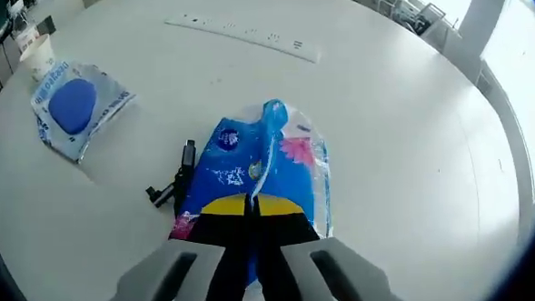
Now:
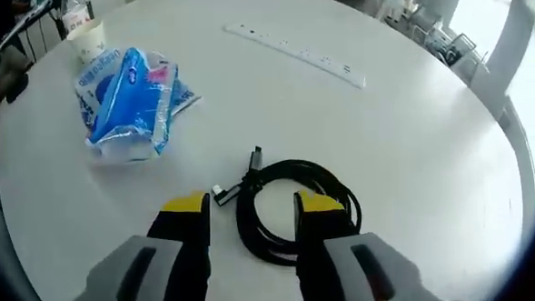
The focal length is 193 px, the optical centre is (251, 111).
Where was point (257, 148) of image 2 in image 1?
[190, 142]
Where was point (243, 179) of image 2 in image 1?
[176, 177]
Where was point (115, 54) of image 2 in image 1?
[64, 66]
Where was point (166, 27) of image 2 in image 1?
[113, 30]
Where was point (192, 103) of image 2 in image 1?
[125, 103]
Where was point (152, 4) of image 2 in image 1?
[102, 9]
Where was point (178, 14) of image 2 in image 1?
[125, 15]
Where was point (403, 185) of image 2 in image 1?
[373, 163]
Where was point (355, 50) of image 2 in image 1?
[309, 24]
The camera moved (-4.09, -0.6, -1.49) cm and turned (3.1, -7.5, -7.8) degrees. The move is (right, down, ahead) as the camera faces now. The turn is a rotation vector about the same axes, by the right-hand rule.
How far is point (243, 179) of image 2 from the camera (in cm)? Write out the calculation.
Match in image 1: (176, 177)
Lens distortion: too large to triangulate
Estimated depth ~ 15.8 cm
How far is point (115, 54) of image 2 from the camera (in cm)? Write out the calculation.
Match in image 1: (64, 66)
Lens distortion: too large to triangulate
Estimated depth ~ 25.0 cm
